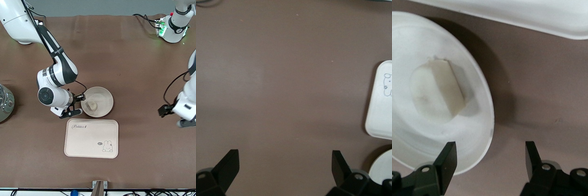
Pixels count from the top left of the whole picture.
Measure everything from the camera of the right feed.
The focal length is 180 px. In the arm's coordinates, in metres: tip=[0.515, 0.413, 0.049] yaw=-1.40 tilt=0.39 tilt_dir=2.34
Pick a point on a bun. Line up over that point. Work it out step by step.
Bun: at (437, 92)
Where the gripper would land: (506, 121)
Error right in the image ≈ -0.061 m
Error up in the image ≈ 0.041 m
Image right, in the arm's axes = (cos(yaw), sin(yaw)) = (cos(-1.40), sin(-1.40)) = (0.170, -0.985)
Image up, in the arm's axes = (-sin(yaw), cos(yaw)) = (0.985, 0.170)
Move = error right × image right + error up × image up = -0.061 × (0.170, -0.985) + 0.041 × (0.985, 0.170) = (0.030, 0.067) m
Goal = tip + move = (0.515, 0.413) + (0.030, 0.067) = (0.545, 0.480) m
Distance to move = √(0.030² + 0.067²) = 0.073 m
Lined up before the move (within 0.02 m)? 0.073 ≥ 0.02, so no
